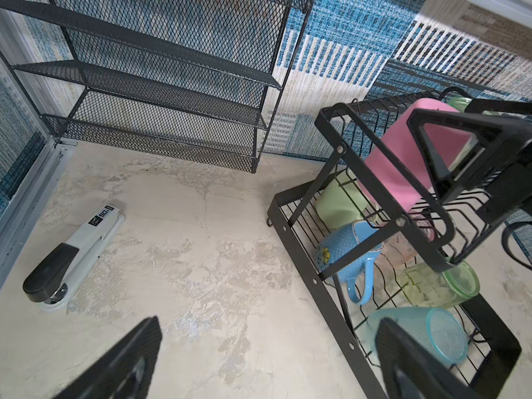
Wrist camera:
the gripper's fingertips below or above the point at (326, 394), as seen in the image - above
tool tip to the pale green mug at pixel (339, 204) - 14.5 inches
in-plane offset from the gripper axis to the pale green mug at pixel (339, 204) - 5.2 inches to the right and 4.5 inches down
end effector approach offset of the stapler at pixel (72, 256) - 7.2 inches
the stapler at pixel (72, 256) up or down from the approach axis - down
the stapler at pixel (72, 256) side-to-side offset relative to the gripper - 10.3 inches to the left
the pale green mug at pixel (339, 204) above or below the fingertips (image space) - above
